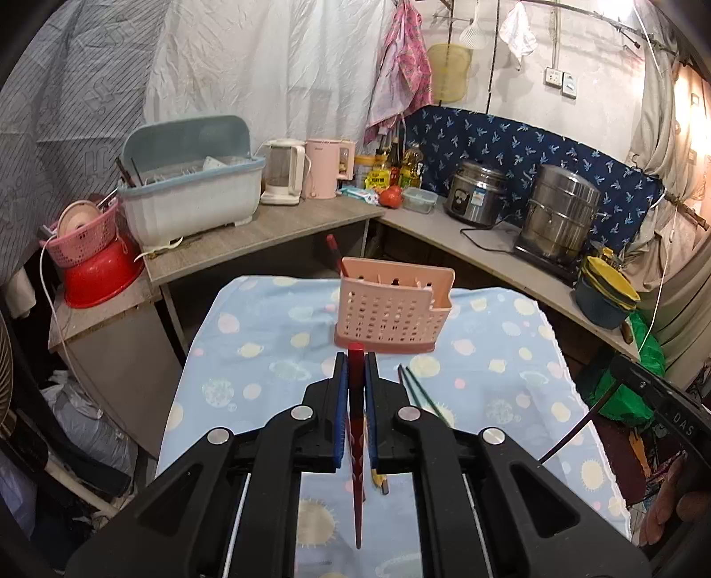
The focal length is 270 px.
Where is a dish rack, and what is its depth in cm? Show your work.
Pixel: (393, 307)
Opposite edges: (339, 302), (448, 314)
Apparent size = sqrt((448 - 339)^2 + (314 - 302)^2) = 110 px
Physical size: about 17.9 cm
Distance = focal length * physical size / apparent size = 270 * 17.9 / 110 = 43.9 cm
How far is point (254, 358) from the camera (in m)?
0.428
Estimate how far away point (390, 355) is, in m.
0.471
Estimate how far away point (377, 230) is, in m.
1.129
